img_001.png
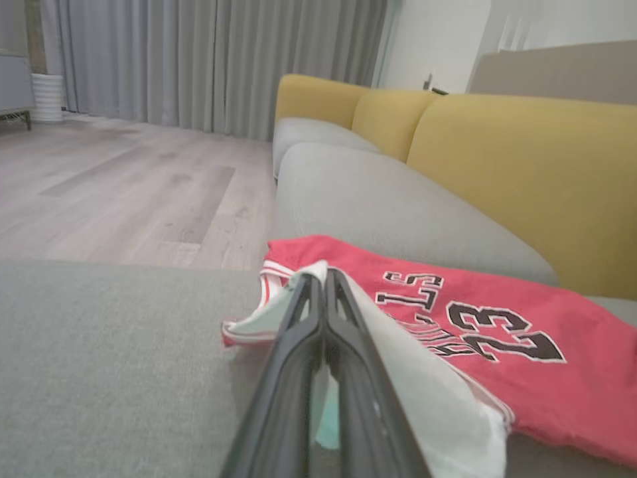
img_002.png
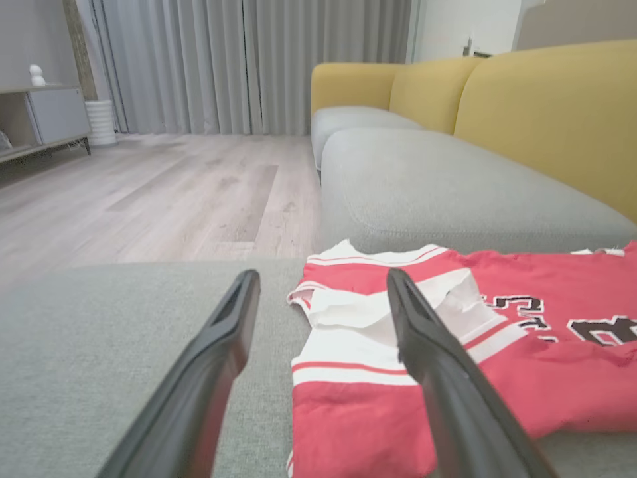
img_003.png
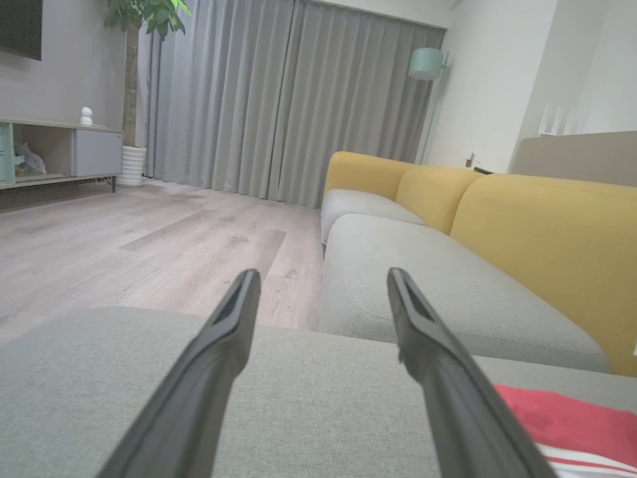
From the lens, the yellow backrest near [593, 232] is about 0.793 m away.
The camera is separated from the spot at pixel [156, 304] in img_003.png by 1.109 m.
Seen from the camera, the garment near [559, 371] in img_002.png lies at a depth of 0.178 m.
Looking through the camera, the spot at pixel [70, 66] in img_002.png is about 2.643 m away.
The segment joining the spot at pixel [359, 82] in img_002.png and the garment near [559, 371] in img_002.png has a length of 2.668 m.
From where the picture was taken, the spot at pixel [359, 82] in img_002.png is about 2.517 m away.
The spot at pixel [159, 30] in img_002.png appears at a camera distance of 3.024 m.
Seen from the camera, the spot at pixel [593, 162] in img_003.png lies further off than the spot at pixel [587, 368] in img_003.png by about 0.621 m.
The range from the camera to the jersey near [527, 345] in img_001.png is 0.277 m.
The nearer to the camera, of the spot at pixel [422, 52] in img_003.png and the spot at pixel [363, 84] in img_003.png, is the spot at pixel [422, 52] in img_003.png.
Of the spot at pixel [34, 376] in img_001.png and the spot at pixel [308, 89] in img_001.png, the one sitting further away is the spot at pixel [308, 89] in img_001.png.
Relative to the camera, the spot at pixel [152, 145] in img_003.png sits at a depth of 3.538 m.
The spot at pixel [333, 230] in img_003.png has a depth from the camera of 1.438 m.
